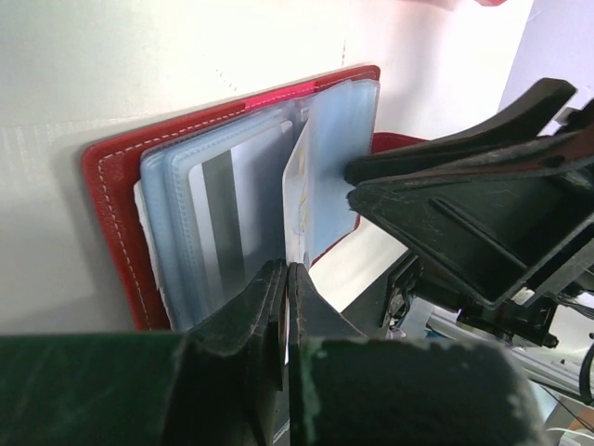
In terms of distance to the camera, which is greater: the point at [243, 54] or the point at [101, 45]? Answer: point at [243, 54]
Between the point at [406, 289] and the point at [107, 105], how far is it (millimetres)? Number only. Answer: 392
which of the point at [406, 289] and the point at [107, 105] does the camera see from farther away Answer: point at [406, 289]
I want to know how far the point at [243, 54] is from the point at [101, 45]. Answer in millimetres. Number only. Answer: 48
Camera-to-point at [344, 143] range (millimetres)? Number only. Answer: 187
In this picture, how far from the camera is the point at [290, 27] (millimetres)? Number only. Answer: 136
